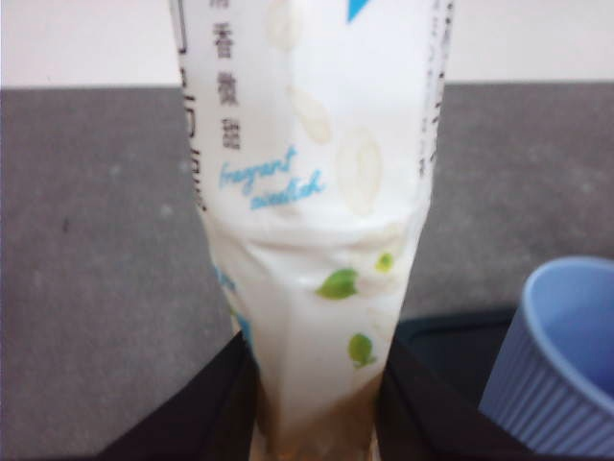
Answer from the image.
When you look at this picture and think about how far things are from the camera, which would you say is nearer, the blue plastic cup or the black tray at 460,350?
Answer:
the blue plastic cup
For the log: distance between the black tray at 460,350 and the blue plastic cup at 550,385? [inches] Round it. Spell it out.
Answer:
five inches
